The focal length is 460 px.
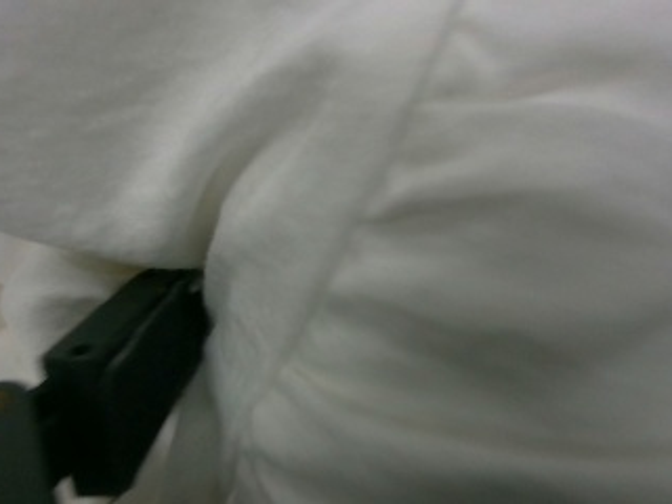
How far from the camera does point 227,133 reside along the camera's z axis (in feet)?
0.255

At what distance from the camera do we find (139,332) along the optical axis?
2.86 inches

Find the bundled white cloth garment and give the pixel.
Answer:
(490, 261)

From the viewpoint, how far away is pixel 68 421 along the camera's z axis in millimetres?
66

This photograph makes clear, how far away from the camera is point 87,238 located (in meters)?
0.087

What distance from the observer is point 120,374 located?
0.068 m

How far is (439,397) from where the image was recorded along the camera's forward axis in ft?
0.232

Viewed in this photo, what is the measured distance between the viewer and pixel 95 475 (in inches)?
2.64
